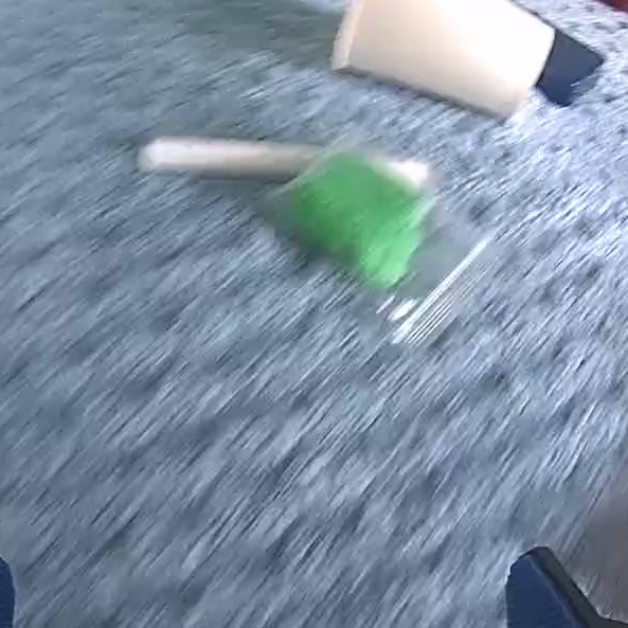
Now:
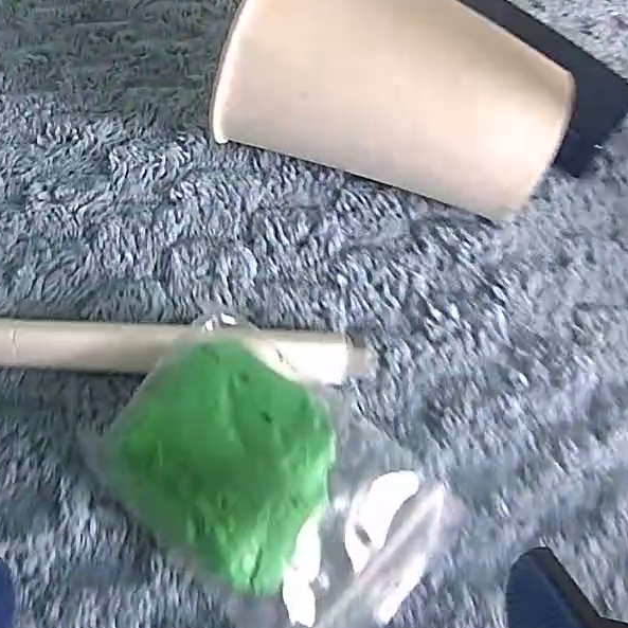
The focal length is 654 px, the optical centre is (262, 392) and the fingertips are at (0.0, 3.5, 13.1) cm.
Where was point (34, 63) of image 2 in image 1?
[202, 20]
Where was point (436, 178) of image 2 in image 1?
[474, 89]
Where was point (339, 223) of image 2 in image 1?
[413, 117]
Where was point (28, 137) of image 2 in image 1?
[206, 58]
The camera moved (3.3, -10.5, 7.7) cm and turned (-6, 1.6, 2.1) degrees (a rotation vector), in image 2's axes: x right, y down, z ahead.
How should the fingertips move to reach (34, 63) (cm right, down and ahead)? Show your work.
Match in image 1: (202, 20)
Lens distortion: too large to triangulate
Depth ~ 19.9 cm
Right of the camera ~ -8.0 cm
Down from the camera ~ -11.6 cm
From the fingertips = (right, down, depth) - fingertips = (-8.0, -11.6, 19.9) - (0.0, 3.5, 13.1) = (-8.0, -15.1, 6.8) cm
Between the fingers? no
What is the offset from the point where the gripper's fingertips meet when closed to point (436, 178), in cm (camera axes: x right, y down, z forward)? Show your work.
Match in image 1: (474, 89)
Lens distortion: too large to triangulate
Depth ~ 16.2 cm
Right of the camera ~ 4.6 cm
Down from the camera ~ -5.6 cm
From the fingertips = (right, down, depth) - fingertips = (4.6, -5.6, 16.2) - (0.0, 3.5, 13.1) = (4.6, -9.1, 3.1) cm
Between the fingers? no
